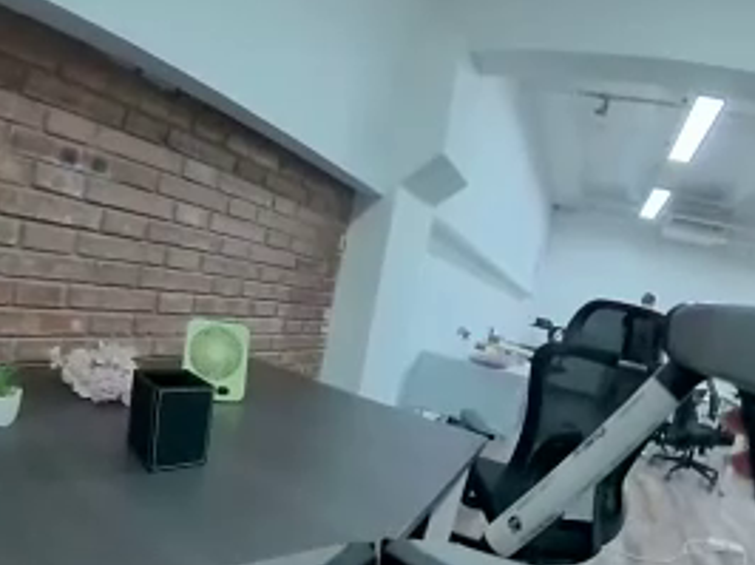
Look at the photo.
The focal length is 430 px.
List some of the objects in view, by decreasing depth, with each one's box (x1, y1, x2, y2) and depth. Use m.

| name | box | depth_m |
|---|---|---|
| black office chair | [653, 389, 735, 491] | 3.369 |
| black office chair | [463, 344, 653, 565] | 1.181 |
| black office chair | [562, 301, 667, 369] | 1.130 |
| green square fan | [184, 318, 250, 403] | 0.871 |
| white flower decoration | [51, 341, 136, 406] | 0.684 |
| black box | [128, 366, 213, 471] | 0.530 |

